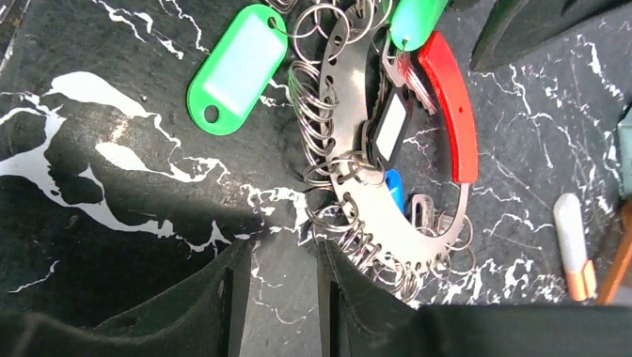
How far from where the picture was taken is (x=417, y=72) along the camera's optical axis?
0.20 metres

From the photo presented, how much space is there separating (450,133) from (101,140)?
6.28 inches

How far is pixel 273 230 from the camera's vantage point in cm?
15.9

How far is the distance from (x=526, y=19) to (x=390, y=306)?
127 millimetres

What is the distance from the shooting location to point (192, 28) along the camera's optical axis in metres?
0.13

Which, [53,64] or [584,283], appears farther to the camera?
[584,283]

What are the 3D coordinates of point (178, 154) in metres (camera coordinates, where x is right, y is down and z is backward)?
(-0.045, -0.008, -0.131)

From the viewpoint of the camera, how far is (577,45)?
0.31 metres

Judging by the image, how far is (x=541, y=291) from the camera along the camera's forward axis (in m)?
0.34

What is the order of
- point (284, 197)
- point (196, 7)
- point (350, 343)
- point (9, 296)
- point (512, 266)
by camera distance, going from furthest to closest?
point (512, 266)
point (284, 197)
point (196, 7)
point (9, 296)
point (350, 343)

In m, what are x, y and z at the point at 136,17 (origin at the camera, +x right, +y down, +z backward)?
(-0.052, -0.047, -0.119)

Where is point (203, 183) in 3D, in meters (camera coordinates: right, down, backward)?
(-0.039, 0.002, -0.138)

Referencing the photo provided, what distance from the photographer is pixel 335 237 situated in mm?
180

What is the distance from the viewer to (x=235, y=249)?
12.9 centimetres

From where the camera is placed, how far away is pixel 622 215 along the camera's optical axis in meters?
0.44

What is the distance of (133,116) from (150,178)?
0.02 meters

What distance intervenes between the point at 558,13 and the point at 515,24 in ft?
0.05

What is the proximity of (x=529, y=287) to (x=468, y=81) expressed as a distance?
19.0cm

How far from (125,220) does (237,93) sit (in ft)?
0.18

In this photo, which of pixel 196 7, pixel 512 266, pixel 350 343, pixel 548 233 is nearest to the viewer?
pixel 350 343

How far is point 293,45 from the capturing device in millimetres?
152

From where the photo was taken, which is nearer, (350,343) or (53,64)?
(350,343)

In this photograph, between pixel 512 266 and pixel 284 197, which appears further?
pixel 512 266
